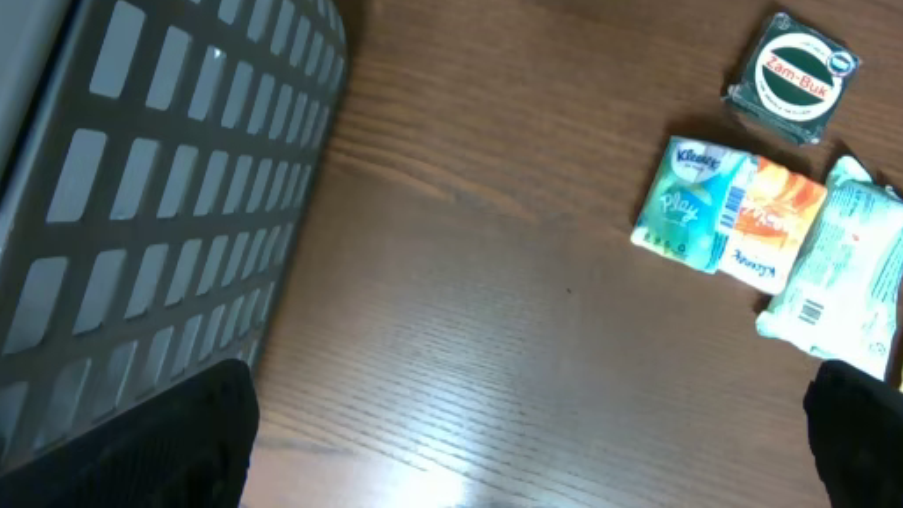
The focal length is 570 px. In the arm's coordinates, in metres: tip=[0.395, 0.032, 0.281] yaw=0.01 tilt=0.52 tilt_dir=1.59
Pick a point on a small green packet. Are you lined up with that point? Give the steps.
Small green packet: at (800, 67)
Spot straight below the gripper: (524, 271)
Error right in the picture ≈ 0.172 m
Error up in the picture ≈ 0.130 m
Picture right, in the arm's axes = (cos(yaw), sin(yaw)) = (cos(0.01), sin(0.01)) = (1.000, 0.010)
Picture up, in the arm's axes = (-sin(yaw), cos(yaw)) = (-0.010, 1.000)
Move = error right × picture right + error up × picture up = 0.172 × (1.000, 0.010) + 0.130 × (-0.010, 1.000) = (0.171, 0.132) m
Goal = tip + move = (0.395, 0.032) + (0.171, 0.132) = (0.566, 0.164) m
Length of the move = √(0.171² + 0.132²) = 0.216 m
Lined up (within 0.02 m)? 0.216 ≥ 0.02, so no
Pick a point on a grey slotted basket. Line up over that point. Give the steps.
Grey slotted basket: at (125, 250)
Spot straight below the gripper: (524, 271)
Error right in the picture ≈ -0.132 m
Error up in the picture ≈ 0.018 m
Picture right, in the arm's axes = (cos(yaw), sin(yaw)) = (cos(0.01), sin(0.01)) = (1.000, 0.010)
Picture up, in the arm's axes = (-sin(yaw), cos(yaw)) = (-0.010, 1.000)
Move = error right × picture right + error up × picture up = -0.132 × (1.000, 0.010) + 0.018 × (-0.010, 1.000) = (-0.132, 0.017) m
Goal = tip + move = (0.395, 0.032) + (-0.132, 0.017) = (0.263, 0.049) m
Length of the move = √((-0.132)² + 0.017²) = 0.133 m
Lined up before the move (within 0.02 m)? 0.133 ≥ 0.02, so no
